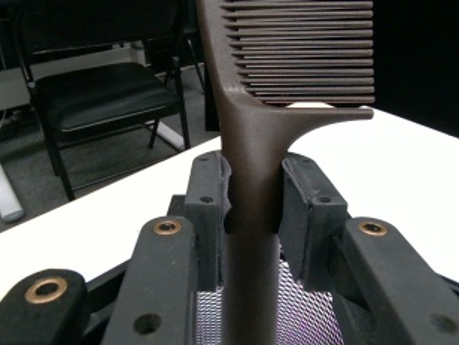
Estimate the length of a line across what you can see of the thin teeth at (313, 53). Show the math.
Actual size ~ 4.3 cm
Edge pixels: (233, 53), (371, 53)
Apparent size = 371 - 233 = 138 px
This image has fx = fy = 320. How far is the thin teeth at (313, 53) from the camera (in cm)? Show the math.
Depth = focal length * actual size / apparent size = 320 * 4.3 / 138 = 10.0 cm
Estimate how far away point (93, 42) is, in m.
0.861
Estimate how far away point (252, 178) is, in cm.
10.0
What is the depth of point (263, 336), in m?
0.113
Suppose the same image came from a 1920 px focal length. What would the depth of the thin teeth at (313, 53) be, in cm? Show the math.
Depth = focal length * actual size / apparent size = 1920 * 4.3 / 138 = 59.8 cm
